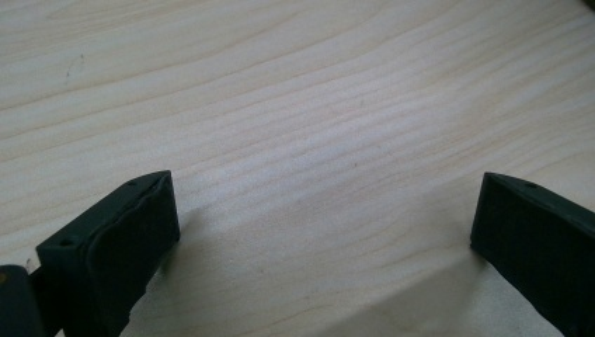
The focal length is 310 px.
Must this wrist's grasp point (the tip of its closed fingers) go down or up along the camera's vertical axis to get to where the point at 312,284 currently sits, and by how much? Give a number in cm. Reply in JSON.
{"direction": "down", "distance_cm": 2.7}

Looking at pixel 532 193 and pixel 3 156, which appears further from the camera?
pixel 3 156

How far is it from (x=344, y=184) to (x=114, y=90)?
100 millimetres

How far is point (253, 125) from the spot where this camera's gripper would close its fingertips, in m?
0.035

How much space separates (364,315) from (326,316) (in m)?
0.011

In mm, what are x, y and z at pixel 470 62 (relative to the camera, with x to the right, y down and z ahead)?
(74, -45, 128)

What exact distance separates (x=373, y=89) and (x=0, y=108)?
0.486 feet

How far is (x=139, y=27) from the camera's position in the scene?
0.140 meters

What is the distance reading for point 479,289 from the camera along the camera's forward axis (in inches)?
3.49

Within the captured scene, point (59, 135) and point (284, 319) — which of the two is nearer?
point (284, 319)

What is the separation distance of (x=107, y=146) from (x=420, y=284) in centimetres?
11.7

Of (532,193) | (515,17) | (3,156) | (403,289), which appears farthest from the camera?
(515,17)

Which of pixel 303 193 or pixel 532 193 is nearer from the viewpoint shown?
pixel 532 193

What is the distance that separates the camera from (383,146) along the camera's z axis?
110mm

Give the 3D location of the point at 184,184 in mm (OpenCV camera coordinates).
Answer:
(-39, 5, 105)

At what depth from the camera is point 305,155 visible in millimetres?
109

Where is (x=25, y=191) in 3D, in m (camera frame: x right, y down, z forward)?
(-0.094, 0.008, 0.104)

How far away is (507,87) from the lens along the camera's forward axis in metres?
0.122

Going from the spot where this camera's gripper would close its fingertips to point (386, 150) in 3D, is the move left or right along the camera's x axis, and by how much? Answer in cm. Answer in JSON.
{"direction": "right", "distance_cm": 2.2}

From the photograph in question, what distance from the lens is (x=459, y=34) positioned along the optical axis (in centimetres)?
13.6

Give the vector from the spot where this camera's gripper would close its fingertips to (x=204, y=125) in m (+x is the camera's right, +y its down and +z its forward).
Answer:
(-0.045, -0.024, 0.002)

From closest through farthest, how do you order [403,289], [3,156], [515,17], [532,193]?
1. [532,193]
2. [403,289]
3. [3,156]
4. [515,17]

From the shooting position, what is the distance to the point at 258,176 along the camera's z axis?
0.347ft

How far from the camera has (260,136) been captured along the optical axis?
11.3 cm

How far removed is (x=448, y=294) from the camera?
88 millimetres

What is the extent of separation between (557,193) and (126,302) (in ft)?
0.431

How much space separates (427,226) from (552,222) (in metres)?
0.039
